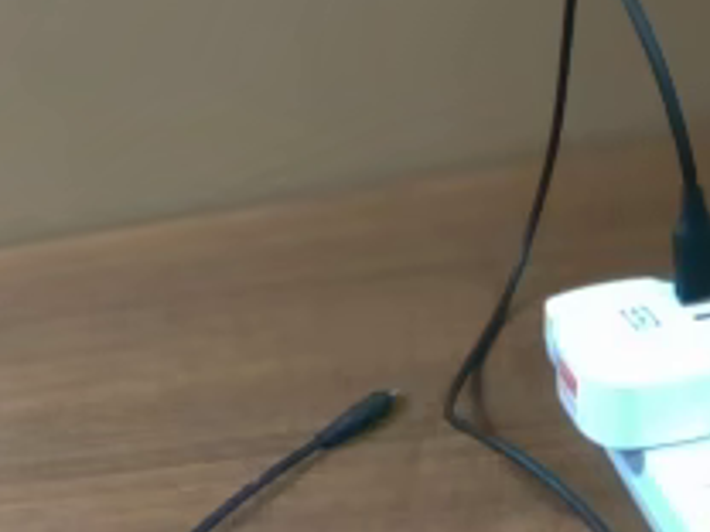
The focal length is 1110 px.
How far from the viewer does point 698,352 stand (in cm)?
35.4

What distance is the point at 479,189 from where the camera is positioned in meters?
0.607

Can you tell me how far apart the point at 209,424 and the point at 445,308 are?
0.123 meters

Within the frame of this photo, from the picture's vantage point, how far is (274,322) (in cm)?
51.1

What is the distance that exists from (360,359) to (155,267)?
152 mm

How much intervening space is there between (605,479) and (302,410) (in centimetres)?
12.0

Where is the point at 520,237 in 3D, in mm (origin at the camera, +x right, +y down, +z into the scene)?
(76, -14, 555)

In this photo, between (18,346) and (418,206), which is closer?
(18,346)

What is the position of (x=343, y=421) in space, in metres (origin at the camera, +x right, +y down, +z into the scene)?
(-0.006, 0.059, 0.430)

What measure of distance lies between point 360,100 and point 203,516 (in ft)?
0.957

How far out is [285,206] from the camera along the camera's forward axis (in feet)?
2.052

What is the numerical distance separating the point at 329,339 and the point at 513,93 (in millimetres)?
207

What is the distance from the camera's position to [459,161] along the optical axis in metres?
0.640

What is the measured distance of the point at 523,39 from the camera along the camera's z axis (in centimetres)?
61.1

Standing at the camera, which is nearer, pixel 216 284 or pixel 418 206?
pixel 216 284

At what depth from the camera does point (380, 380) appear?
461 millimetres

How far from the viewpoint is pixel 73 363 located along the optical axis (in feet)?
1.647

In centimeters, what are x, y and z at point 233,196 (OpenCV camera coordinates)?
(-7.1, -4.0, 63.4)

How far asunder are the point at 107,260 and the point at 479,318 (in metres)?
0.215

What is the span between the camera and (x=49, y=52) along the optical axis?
58.4cm
